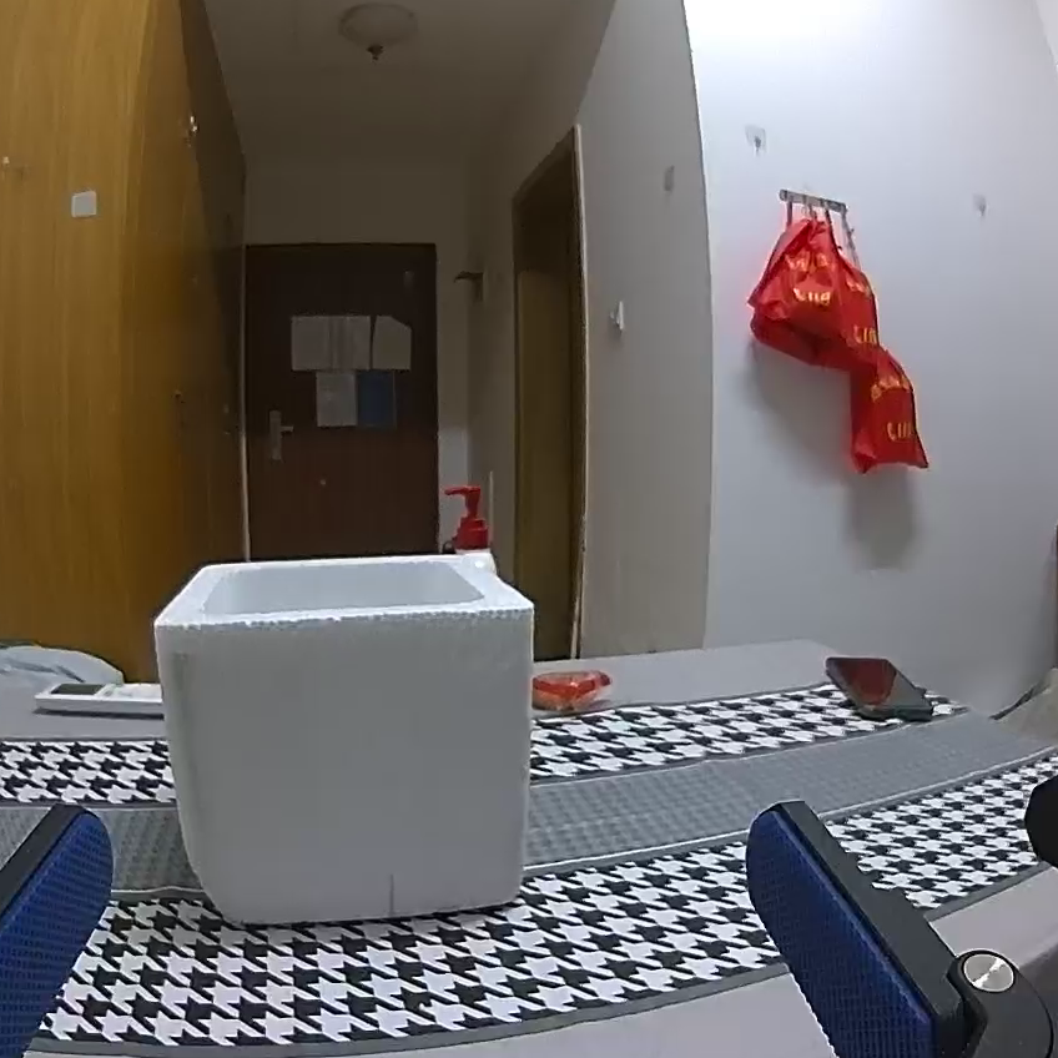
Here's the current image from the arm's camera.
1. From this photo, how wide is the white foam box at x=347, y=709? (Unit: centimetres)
16.9 cm
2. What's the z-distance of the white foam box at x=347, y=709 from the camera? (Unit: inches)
13.6 in
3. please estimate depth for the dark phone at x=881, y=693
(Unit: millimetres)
637 mm
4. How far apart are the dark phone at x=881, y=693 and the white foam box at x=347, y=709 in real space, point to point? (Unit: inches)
21.9 in
